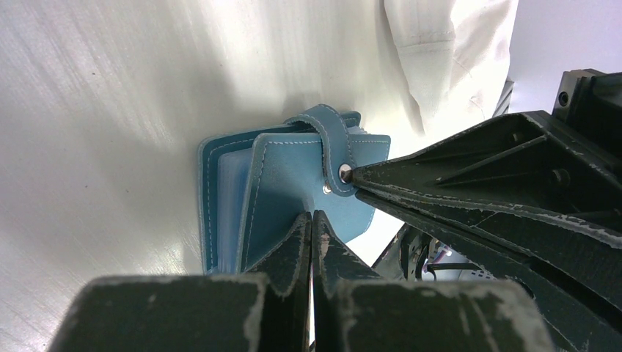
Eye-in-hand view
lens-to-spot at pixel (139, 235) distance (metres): 0.108
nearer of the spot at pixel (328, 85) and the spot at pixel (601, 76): spot at pixel (601, 76)
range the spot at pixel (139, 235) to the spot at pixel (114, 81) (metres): 0.051
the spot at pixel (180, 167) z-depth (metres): 0.113
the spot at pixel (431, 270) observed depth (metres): 0.379
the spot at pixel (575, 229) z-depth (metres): 0.088
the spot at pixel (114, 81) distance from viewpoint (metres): 0.090
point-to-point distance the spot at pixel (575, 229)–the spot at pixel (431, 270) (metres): 0.314
